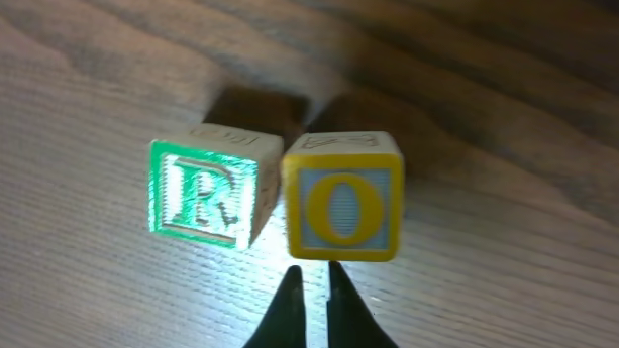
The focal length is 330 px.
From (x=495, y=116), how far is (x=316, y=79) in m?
0.06

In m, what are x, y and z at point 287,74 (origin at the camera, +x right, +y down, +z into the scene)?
(-0.007, -0.032, 0.105)

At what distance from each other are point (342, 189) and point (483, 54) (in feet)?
0.19

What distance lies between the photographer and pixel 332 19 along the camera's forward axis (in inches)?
3.88

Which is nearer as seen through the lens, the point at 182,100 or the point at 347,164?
the point at 347,164

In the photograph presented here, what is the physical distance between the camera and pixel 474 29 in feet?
0.31

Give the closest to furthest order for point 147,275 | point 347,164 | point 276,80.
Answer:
point 347,164, point 276,80, point 147,275

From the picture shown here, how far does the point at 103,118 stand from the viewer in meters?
0.12

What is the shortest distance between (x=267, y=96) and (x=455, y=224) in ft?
0.25

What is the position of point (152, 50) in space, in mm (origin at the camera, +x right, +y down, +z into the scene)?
(-53, -41, 109)

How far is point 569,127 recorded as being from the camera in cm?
9.8

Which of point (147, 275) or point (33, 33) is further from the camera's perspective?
point (147, 275)

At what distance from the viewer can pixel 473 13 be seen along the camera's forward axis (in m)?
0.09

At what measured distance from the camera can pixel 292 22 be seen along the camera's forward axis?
0.329 ft

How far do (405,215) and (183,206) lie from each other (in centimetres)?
7.2

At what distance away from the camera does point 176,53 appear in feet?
0.35

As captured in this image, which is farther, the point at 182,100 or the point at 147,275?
the point at 147,275

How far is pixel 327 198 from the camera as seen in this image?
83 mm

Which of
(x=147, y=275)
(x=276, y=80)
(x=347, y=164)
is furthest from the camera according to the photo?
(x=147, y=275)

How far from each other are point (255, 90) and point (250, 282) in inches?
2.93

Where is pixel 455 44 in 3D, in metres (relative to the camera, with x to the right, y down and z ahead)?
(0.043, -0.038, 0.096)

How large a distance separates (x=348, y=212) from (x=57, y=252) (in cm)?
13.4

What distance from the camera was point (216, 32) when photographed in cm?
10.4
